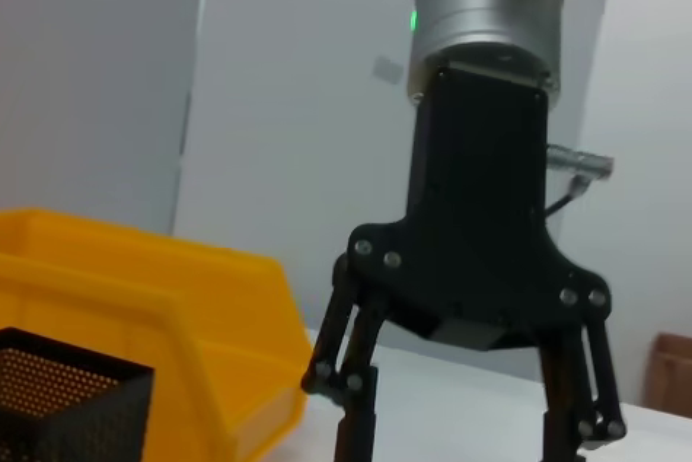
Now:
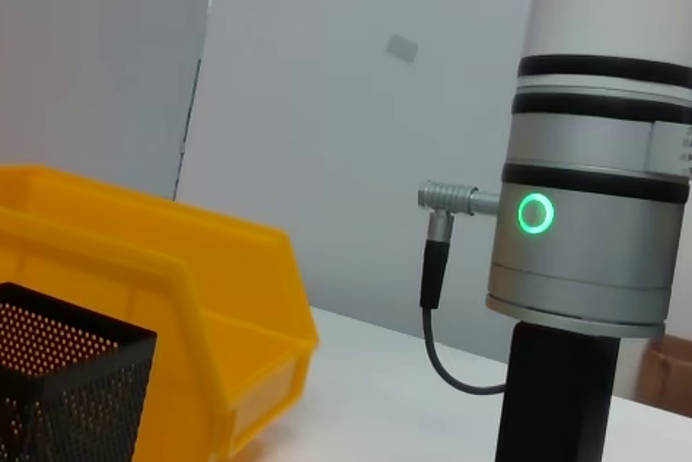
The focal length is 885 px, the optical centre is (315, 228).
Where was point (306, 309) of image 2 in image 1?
[302, 333]
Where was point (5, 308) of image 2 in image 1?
[8, 352]
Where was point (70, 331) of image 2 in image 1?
[72, 371]
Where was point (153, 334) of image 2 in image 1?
[151, 370]
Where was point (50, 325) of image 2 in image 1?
[52, 367]
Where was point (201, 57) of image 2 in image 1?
[189, 92]
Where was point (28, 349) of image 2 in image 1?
[32, 391]
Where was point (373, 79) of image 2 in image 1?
[358, 103]
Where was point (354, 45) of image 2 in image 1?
[338, 71]
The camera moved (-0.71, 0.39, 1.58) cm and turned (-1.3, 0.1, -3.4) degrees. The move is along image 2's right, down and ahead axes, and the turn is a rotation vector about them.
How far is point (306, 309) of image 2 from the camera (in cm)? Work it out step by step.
Same point in image 1: (302, 333)
Lens distortion: small
Without the rotation = (302, 333) rotated by (1.3, -0.1, 3.4) degrees = (295, 312)
Disparity in x = 295 - 306 = -11 px
Pixels from centre = 295 - 315 = -20 px
Depth = (focal length * move right - pixels from centre * move ahead) / disparity = (885 * (-0.71) - (-20) * 1.58) / (-11) = (-628.35 - (-31.6)) / (-11) = -596.75 / (-11) = 54.2 cm
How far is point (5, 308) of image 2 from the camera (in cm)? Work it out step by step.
Same point in image 1: (8, 352)
Lens distortion: small
Without the rotation = (8, 352) rotated by (1.3, -0.1, 3.4) degrees = (1, 313)
Disparity in y = 313 - 308 = 5 px, too small to triangulate
Depth: about 35.5 cm
